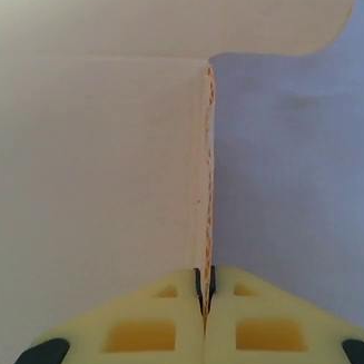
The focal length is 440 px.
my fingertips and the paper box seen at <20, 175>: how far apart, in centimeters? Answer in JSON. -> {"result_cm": 7.4}
